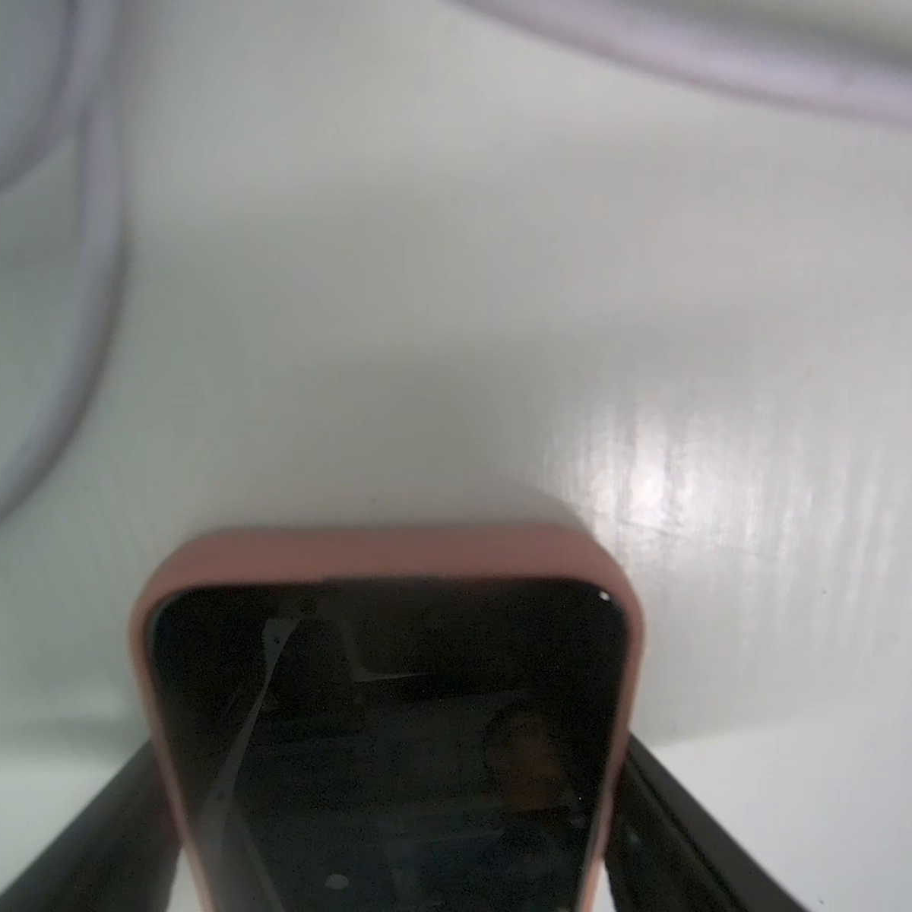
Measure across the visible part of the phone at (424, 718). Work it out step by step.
Physical size ≈ 7.0 cm
Edges: (149, 718), (628, 718)
Apparent size = 628 - 149 = 479 px
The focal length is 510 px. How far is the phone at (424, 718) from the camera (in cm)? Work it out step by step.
Depth = focal length * physical size / apparent size = 510 * 7.0 / 479 = 7.5 cm
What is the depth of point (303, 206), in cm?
6.2
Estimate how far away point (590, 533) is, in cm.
7.9
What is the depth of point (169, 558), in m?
0.074
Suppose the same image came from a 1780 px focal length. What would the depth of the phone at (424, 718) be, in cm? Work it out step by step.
Depth = focal length * physical size / apparent size = 1780 * 7.0 / 479 = 26.0 cm
